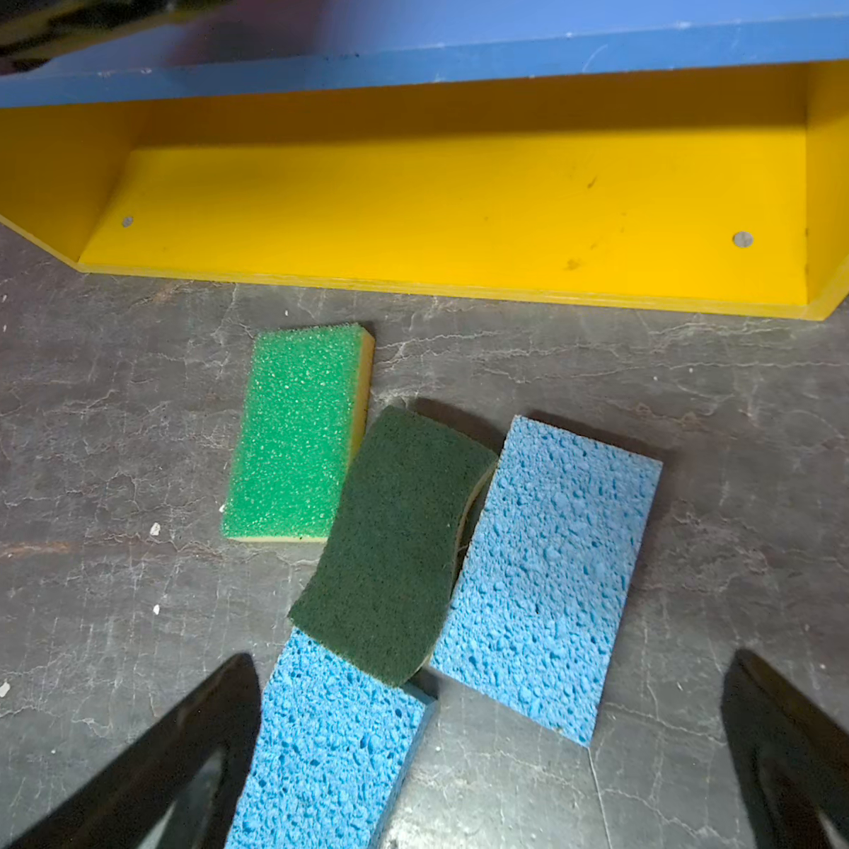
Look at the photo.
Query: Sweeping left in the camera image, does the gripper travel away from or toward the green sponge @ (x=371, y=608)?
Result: Toward
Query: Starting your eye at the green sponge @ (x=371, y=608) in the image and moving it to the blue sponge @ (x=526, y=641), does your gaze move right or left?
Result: Right
